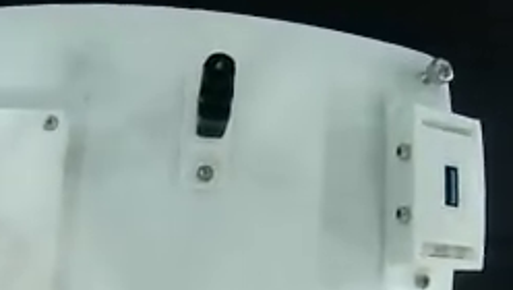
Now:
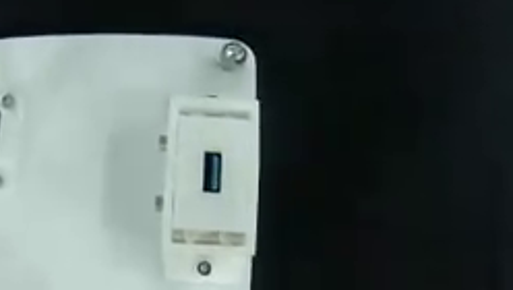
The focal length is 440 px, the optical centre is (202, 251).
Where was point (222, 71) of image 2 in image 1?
[422, 84]
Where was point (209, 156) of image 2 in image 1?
[448, 170]
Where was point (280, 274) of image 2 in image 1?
[468, 287]
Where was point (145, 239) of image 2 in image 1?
[365, 249]
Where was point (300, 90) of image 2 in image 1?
[479, 112]
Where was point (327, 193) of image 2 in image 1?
[502, 212]
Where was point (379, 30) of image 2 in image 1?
out of view
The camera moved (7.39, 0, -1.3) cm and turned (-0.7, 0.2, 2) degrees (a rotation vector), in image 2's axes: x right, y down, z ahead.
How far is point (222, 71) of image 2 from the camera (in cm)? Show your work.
In image 1: (422, 84)
Lens distortion: too large to triangulate
Estimated depth ≈ 15.5 cm
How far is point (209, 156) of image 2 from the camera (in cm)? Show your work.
In image 1: (448, 170)
Lens distortion: too large to triangulate
Estimated depth ≈ 13.4 cm
